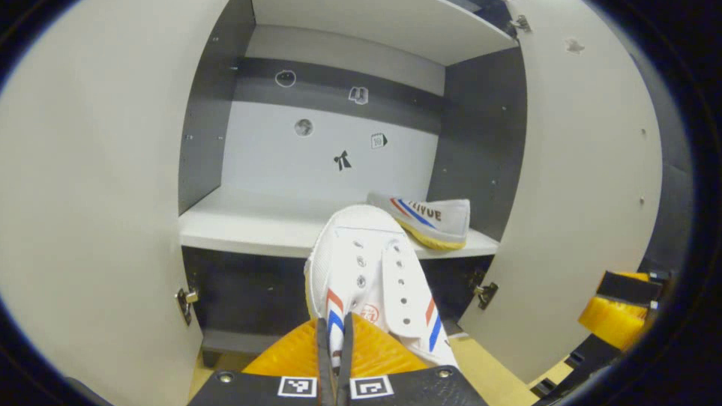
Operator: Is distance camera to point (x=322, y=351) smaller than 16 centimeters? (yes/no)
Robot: Yes.
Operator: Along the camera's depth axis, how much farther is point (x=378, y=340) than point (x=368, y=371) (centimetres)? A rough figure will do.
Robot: My estimate is 2 centimeters.
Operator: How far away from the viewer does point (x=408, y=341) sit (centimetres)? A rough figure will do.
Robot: It's 12 centimeters away.
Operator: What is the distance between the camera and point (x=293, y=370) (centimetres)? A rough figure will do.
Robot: The depth is 7 centimeters.
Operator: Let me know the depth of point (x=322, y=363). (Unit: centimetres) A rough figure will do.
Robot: The depth is 8 centimeters.
